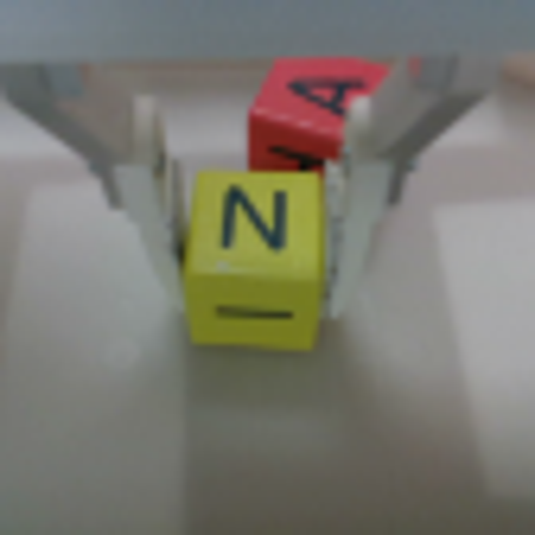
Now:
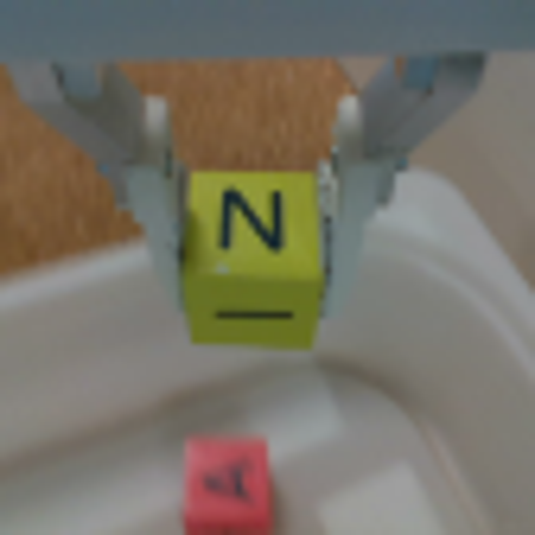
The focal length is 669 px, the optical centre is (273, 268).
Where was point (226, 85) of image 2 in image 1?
out of view
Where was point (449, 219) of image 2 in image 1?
out of view
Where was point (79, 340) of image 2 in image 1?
out of view
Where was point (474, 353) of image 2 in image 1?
out of view
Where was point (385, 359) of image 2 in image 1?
out of view
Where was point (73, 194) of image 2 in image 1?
out of view
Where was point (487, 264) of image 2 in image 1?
out of view
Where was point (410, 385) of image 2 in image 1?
out of view
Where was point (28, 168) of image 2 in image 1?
out of view
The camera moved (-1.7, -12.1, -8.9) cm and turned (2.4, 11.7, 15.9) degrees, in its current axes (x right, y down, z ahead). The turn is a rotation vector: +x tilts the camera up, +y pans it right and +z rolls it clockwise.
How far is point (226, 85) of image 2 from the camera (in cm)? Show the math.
Same point in image 1: out of view, so can't triangulate
Estimated depth ≈ 45.8 cm
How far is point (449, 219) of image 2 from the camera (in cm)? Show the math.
Same point in image 1: out of view, so can't triangulate
Estimated depth ≈ 28.5 cm
